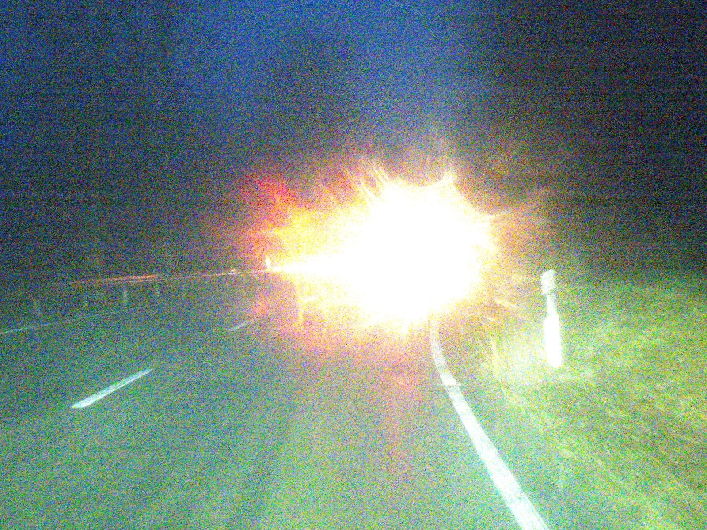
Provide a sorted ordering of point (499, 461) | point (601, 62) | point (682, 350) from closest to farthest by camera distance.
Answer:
1. point (499, 461)
2. point (682, 350)
3. point (601, 62)

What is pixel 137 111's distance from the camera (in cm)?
4774

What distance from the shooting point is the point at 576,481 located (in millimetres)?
9287

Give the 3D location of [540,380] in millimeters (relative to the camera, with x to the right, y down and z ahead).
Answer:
(1739, 1068, 14136)

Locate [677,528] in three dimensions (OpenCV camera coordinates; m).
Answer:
(1.58, 1.28, 7.41)

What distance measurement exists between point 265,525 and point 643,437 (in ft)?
12.0

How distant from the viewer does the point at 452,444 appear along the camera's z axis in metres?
11.6

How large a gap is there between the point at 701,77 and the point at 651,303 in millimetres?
12979

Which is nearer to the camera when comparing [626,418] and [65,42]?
[626,418]

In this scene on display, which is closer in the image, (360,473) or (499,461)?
(360,473)

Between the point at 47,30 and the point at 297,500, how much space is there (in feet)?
127

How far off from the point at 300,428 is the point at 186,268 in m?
48.2

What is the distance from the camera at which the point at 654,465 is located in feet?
30.7

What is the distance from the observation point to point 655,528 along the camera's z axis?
24.1 ft

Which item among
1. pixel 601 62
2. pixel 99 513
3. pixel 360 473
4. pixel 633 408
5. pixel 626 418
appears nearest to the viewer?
pixel 99 513

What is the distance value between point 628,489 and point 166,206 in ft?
172

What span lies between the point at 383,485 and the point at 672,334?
19.9 ft

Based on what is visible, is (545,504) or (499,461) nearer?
(545,504)

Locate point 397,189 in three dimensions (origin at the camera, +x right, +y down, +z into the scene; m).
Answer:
(0.90, -1.54, 31.29)

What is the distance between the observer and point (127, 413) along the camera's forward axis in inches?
531

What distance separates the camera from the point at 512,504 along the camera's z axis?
9.10 metres

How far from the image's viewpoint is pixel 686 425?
11.0 metres

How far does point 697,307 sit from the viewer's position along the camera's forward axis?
15.1m
